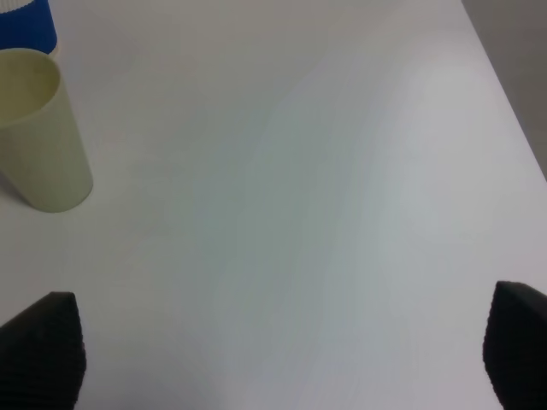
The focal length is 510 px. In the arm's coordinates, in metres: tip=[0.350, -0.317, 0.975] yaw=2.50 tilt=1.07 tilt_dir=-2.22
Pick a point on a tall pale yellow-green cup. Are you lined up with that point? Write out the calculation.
Tall pale yellow-green cup: pixel (38, 137)
Where the gripper would land if lowered straight down: below the image
Gap right in the image ≈ -0.150 m
Gap up in the image ≈ 0.189 m
Image right, in the arm's axes = (cos(yaw), sin(yaw)) = (cos(2.50), sin(2.50)) = (-0.801, 0.598)
Image up, in the arm's axes = (-sin(yaw), cos(yaw)) = (-0.598, -0.801)
Move = gap right * image right + gap up * image up = -0.150 * (-0.801, 0.598) + 0.189 * (-0.598, -0.801) = (0.007, -0.241) m
Target = tip + move = (0.350, -0.317) + (0.007, -0.241) = (0.357, -0.558) m
Length of the move = sqrt(0.007^2 + (-0.241)^2) = 0.241 m
Lined up (within 0.02 m)? 0.241 >= 0.02, so no
